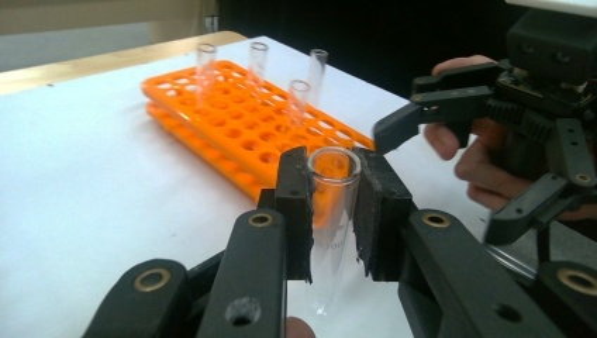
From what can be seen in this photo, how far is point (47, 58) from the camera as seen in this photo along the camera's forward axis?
1719mm

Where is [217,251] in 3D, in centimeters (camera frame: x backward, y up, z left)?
(-24.4, -6.6, 6.4)

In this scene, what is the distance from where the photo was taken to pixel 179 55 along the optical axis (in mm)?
542

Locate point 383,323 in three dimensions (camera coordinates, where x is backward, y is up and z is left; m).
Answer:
(-0.223, -0.113, -0.063)

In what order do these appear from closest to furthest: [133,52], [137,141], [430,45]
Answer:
[137,141]
[133,52]
[430,45]

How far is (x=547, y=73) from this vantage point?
0.185 m

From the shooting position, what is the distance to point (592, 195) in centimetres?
14.7

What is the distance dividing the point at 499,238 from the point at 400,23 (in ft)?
3.515

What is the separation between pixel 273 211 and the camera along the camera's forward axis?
0.259 feet

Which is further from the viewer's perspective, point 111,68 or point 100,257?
point 111,68

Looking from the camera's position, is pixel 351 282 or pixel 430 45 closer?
pixel 351 282

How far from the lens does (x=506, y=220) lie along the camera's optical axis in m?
0.139

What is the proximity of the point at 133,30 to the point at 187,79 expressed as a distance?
2.307 metres

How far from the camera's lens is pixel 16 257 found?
0.211 m

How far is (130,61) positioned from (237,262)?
54.5 centimetres

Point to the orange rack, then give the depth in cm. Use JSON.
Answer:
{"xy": [245, 120], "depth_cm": 30.2}

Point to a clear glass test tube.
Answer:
(331, 217)

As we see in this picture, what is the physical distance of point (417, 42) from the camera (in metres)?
1.029

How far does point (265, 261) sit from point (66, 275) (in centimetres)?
21.8
